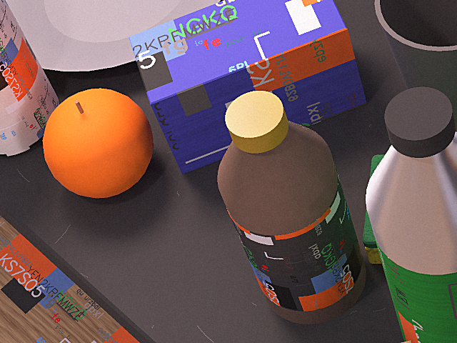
Depth to the bottle near (x=290, y=212), please. Answer in a sentence. I'd say 70.1 cm.
Tell me how far it is between the bottle near (x=290, y=212) and point (x=263, y=6). Tell me briefly. About 18.9 cm, straight-line.
Report the depth value at the box near (x=242, y=61). Tell me briefly. Maybe 82.1 cm.
Which of point (x=283, y=214) and point (x=18, y=71) is at the greater distance from the camera? Tell me briefly. point (x=18, y=71)
Is point (x=224, y=331) nearer the camera than point (x=121, y=27) is? Yes.
